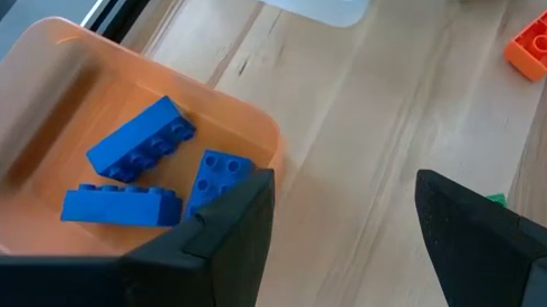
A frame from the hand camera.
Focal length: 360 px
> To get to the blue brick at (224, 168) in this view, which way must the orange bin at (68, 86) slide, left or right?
Right
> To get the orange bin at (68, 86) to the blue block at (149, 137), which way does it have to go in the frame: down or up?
Down
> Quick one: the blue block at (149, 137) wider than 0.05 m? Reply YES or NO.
NO
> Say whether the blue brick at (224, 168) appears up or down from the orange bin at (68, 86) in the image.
Down
